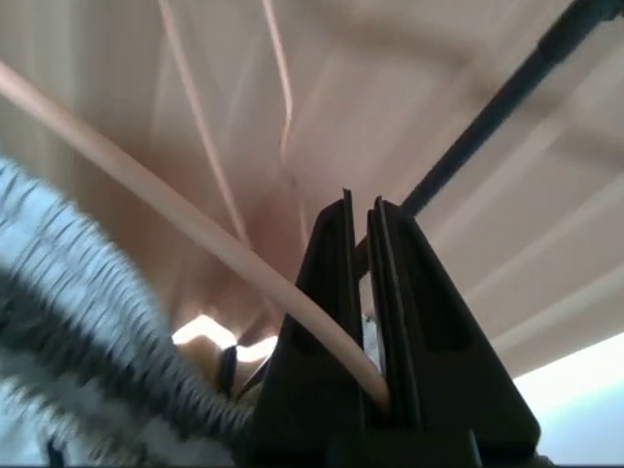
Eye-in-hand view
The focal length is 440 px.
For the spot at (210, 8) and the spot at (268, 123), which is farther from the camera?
spot at (268, 123)

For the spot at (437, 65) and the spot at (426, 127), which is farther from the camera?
spot at (426, 127)

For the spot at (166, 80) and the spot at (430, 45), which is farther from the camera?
spot at (166, 80)

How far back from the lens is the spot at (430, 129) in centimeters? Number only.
59.4

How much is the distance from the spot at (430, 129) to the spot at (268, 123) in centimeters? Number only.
22.2

